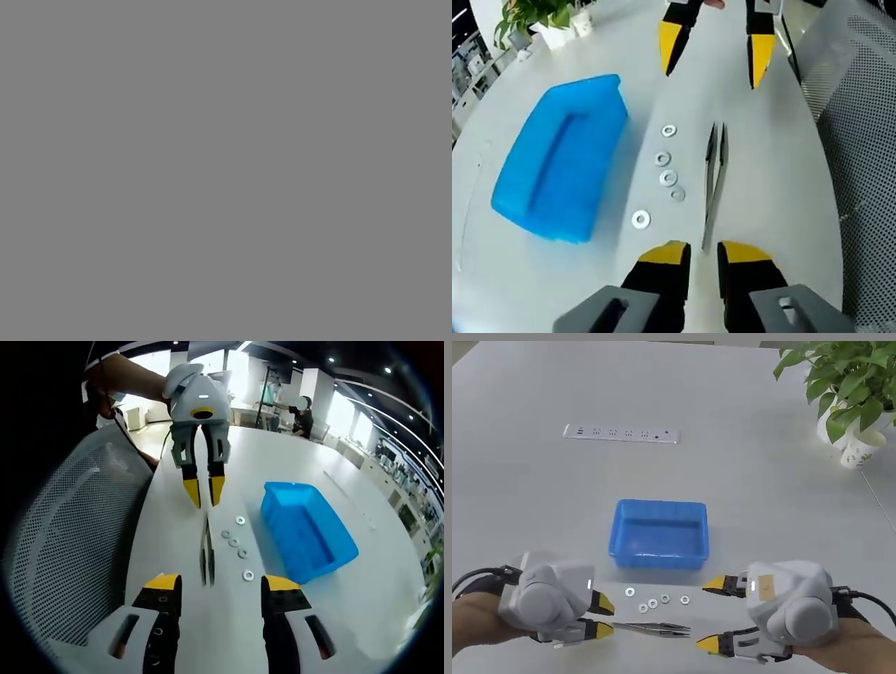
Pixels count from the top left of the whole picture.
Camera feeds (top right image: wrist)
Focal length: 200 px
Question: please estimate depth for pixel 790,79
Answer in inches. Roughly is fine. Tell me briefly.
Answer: Pixel 790,79 is at a depth of 8 in.

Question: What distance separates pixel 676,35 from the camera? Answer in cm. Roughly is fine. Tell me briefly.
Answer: From the viewpoint of this photo, pixel 676,35 is 14 cm away.

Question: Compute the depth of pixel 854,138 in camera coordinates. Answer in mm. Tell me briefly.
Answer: In this image, the depth of pixel 854,138 is roughly 143 mm.

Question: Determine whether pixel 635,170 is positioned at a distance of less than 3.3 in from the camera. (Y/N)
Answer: N

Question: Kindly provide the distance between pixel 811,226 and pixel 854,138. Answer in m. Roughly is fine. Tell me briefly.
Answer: Pixel 854,138 lies at a distance from pixel 811,226 of about 0.12 m.

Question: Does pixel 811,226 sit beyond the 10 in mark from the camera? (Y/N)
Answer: N

